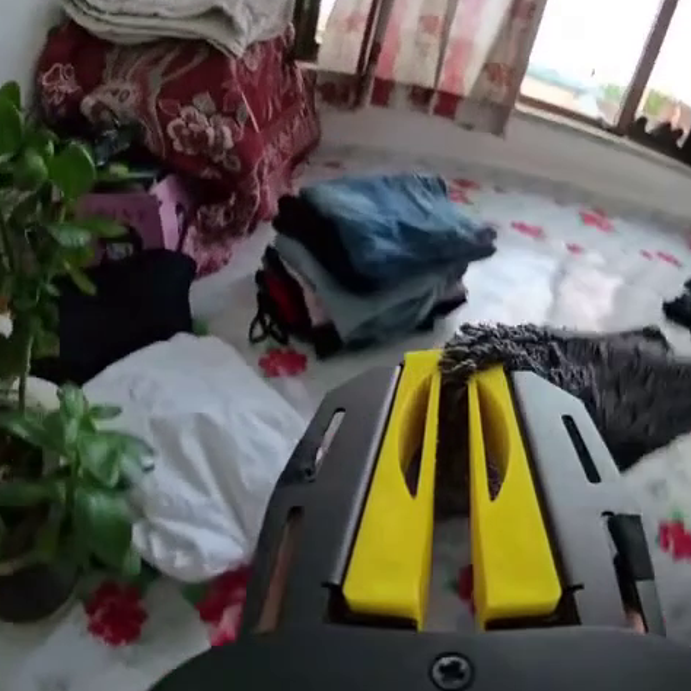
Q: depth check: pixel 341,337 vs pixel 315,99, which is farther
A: pixel 315,99
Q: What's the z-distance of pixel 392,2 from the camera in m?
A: 1.322 m
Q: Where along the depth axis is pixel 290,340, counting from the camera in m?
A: 0.764 m
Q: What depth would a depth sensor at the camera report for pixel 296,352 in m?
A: 0.742 m
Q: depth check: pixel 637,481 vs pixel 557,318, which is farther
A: pixel 557,318
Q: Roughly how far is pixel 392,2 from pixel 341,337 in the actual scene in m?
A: 1.499 m
